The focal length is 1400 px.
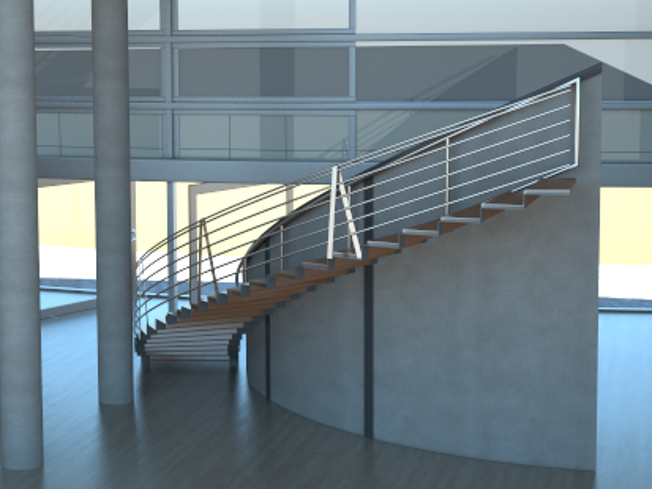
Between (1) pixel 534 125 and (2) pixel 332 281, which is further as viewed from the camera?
(2) pixel 332 281

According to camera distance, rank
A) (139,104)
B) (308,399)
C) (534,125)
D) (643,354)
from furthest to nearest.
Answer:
(139,104) > (643,354) > (308,399) > (534,125)

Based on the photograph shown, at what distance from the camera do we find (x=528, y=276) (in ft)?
41.7

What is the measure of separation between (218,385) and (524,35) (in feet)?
19.4

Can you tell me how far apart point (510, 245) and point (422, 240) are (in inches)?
31.3

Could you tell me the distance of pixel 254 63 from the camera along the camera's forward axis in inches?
715

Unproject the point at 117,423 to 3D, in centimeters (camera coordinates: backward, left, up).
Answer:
(-1418, 211, -181)

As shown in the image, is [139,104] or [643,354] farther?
[139,104]

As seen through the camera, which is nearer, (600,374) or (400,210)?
(400,210)

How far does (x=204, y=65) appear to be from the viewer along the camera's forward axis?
18.3m

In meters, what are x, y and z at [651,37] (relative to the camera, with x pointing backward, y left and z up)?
(-17.53, -4.02, 2.58)

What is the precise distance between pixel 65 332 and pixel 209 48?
13.8ft

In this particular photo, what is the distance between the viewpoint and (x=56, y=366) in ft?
54.3

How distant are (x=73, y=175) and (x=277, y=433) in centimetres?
622

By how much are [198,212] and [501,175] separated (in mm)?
6408

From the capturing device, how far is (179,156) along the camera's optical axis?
18533mm

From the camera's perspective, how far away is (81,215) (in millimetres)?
19676

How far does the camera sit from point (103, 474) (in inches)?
495

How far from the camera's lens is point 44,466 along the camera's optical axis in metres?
12.8

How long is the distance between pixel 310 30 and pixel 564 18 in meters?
3.19

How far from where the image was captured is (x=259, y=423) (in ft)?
46.7

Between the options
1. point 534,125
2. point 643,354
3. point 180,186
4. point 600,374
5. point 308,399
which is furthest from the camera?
point 180,186

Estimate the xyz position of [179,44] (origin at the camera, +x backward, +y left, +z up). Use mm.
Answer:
(-18304, 1938, 2637)
